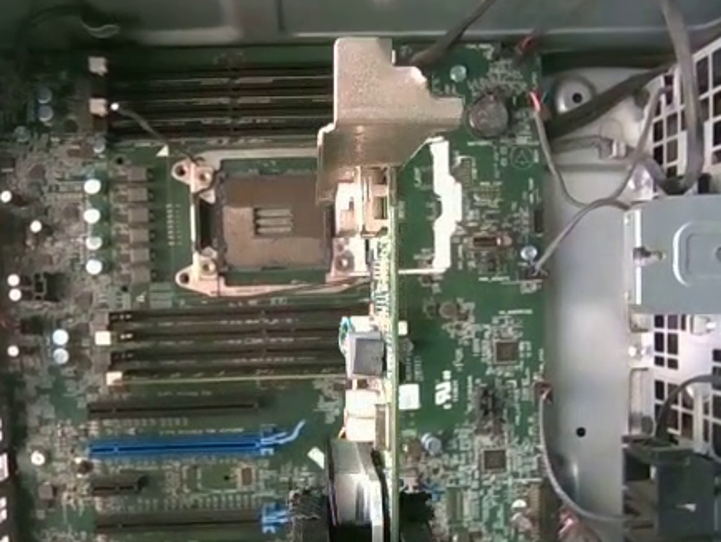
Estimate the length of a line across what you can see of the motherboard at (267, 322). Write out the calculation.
Real size ≈ 28.3 cm
Edges: (7, 338), (541, 306)
Size in the image = √((541 − 7)² + (338 − 306)²) = 535 px
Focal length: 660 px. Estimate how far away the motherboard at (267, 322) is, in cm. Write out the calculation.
Distance = focal length × real size ÷ size in the image = 660 × 28.3 ÷ 535 = 34.9 cm
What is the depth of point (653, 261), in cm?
26.9
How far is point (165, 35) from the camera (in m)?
0.334
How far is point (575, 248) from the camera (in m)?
0.364
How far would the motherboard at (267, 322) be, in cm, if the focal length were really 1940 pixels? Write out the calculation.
Distance = focal length × real size ÷ size in the image = 1940 × 28.3 ÷ 535 = 102.6 cm
